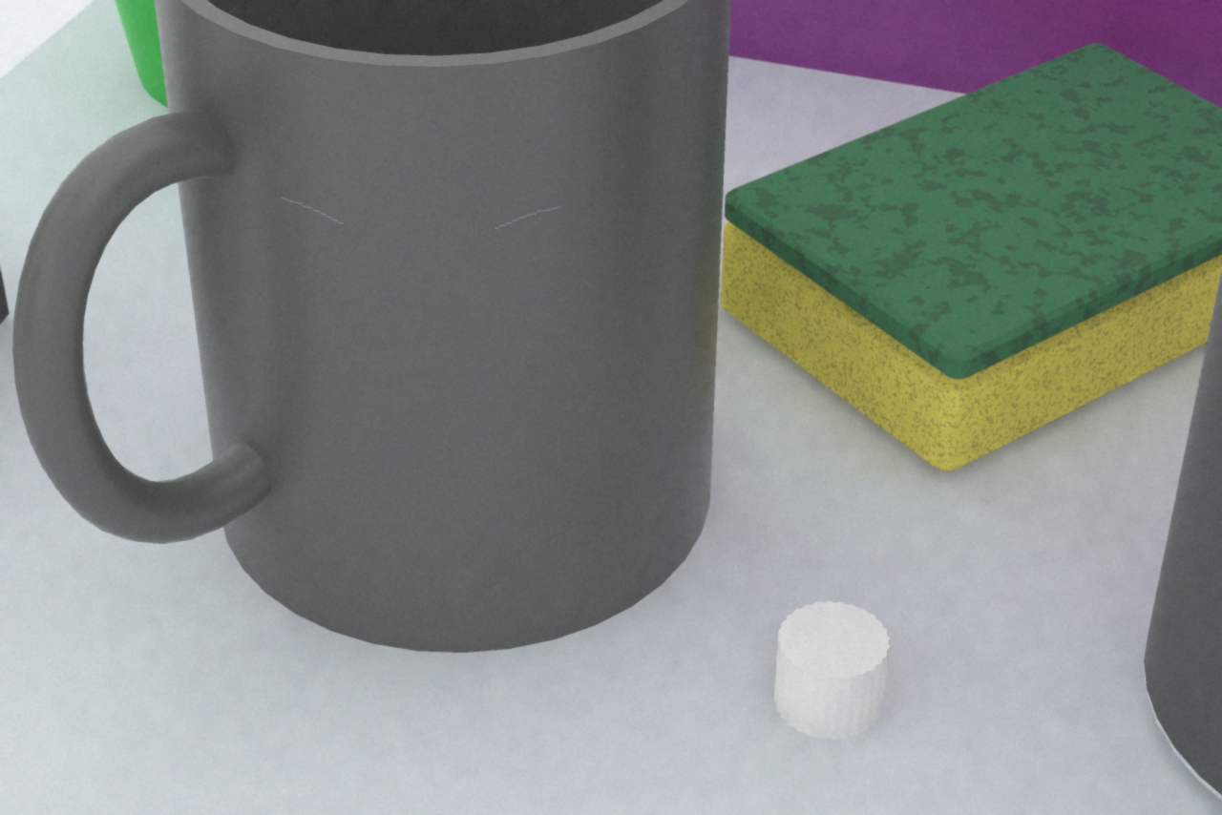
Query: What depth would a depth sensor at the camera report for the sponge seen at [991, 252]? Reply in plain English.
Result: Maybe 425 mm.
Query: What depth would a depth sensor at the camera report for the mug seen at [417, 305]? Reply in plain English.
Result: Maybe 338 mm.
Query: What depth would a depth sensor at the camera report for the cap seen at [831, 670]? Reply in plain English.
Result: Maybe 359 mm.
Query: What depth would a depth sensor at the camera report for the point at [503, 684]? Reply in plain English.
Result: Maybe 375 mm.
